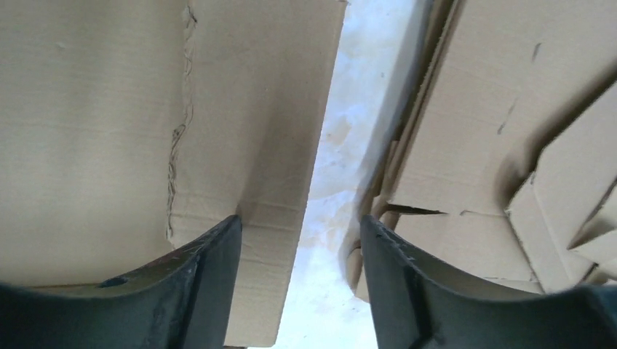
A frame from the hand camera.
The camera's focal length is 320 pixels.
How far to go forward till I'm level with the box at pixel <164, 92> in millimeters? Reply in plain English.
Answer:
Close to 64 millimeters.
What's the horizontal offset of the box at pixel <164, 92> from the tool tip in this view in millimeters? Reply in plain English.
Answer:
It's 75 millimeters left.
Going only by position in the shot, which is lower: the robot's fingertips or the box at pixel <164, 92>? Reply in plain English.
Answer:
The robot's fingertips are lower in the shot.
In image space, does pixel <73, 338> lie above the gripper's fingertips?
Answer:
No.
